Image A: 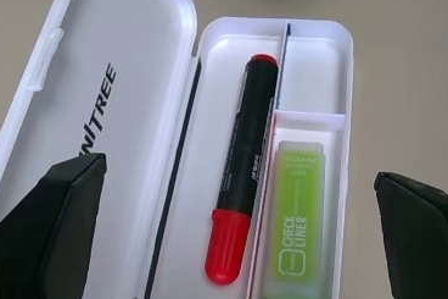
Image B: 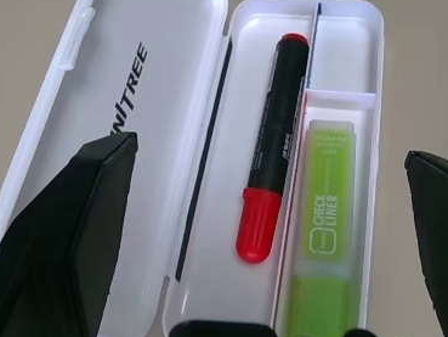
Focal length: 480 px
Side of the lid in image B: left.
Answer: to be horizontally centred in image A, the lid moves right.
